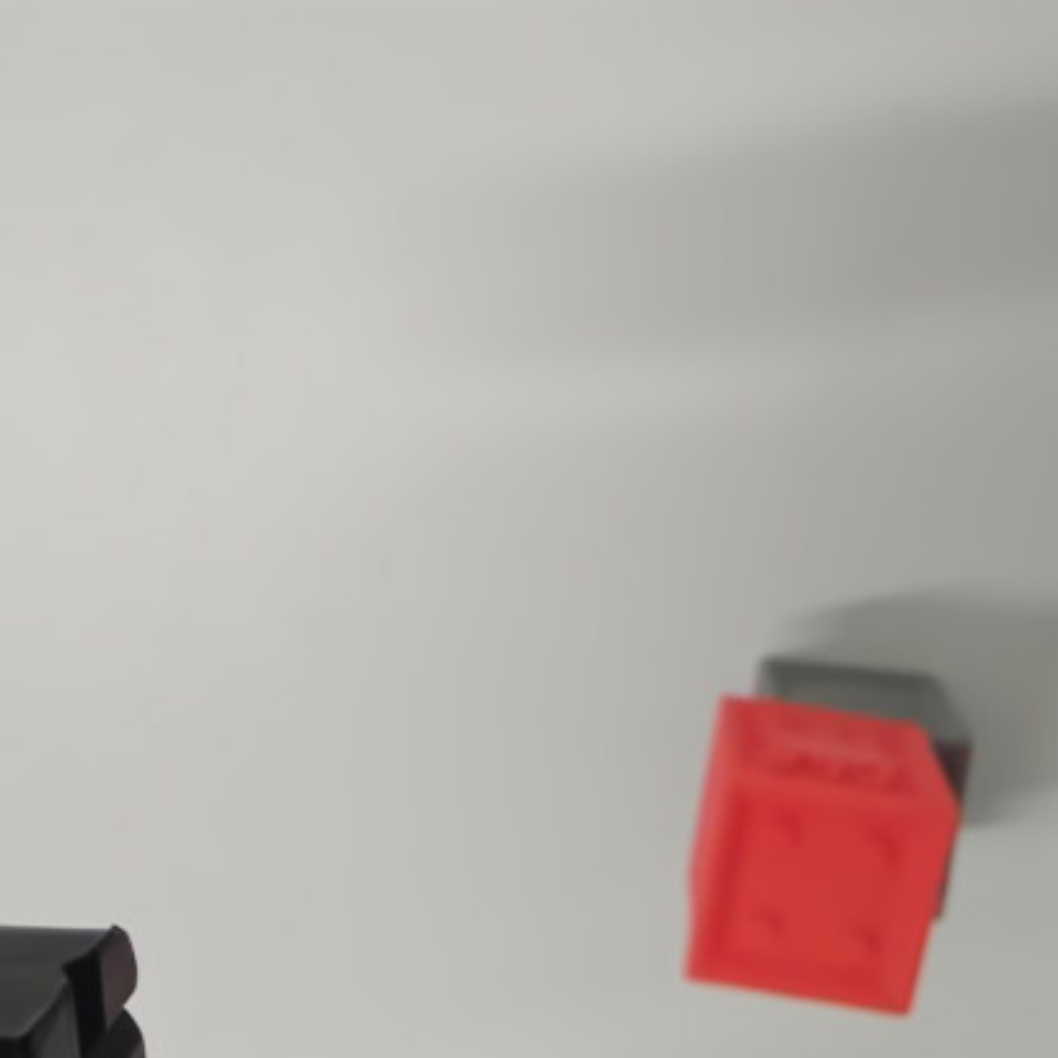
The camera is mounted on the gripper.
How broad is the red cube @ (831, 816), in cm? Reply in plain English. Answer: The width of the red cube @ (831, 816) is 5.7 cm.
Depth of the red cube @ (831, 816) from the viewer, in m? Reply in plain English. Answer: Relative to the camera, the red cube @ (831, 816) sits at a depth of 0.299 m.
